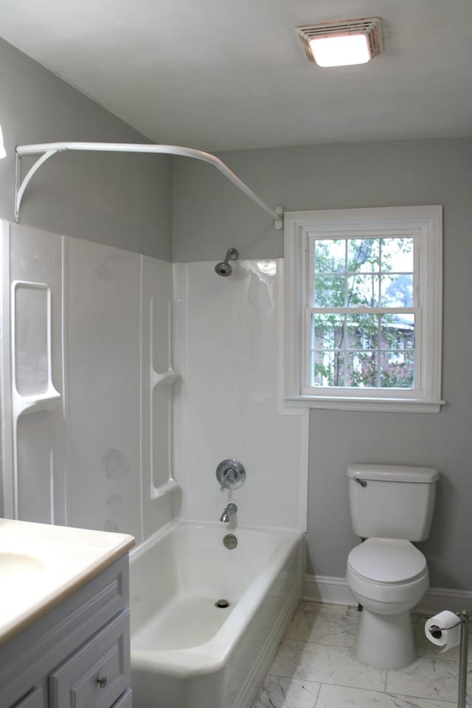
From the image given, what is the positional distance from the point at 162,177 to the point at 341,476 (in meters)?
1.91

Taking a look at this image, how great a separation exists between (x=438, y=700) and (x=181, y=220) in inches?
104

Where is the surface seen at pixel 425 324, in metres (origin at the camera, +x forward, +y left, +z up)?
(3.16, -1.00, 0.15)

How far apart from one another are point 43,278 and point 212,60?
39.8 inches

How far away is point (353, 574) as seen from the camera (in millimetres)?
2715

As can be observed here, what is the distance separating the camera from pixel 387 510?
3.01 m

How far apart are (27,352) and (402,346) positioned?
2013mm

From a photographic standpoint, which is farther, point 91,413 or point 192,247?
point 192,247

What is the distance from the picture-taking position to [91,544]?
1.61 meters

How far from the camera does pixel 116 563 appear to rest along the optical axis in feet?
5.28

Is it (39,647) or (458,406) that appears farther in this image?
(458,406)

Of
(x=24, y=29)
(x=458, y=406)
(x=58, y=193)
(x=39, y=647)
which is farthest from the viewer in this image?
(x=458, y=406)

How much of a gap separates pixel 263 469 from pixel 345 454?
468 mm

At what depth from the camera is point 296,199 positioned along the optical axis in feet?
10.8

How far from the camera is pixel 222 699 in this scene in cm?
203

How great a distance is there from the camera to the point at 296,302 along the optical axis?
129 inches

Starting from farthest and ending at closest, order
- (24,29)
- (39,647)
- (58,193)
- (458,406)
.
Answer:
(458,406)
(58,193)
(24,29)
(39,647)

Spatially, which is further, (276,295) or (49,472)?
(276,295)

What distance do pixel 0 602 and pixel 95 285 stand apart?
5.01 ft

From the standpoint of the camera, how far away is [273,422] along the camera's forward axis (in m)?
3.35

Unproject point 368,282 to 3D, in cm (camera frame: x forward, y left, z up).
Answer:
(331, -73, 40)

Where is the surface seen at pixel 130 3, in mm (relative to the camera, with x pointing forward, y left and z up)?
(1800, 316, 1056)

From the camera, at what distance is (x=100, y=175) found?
263 cm
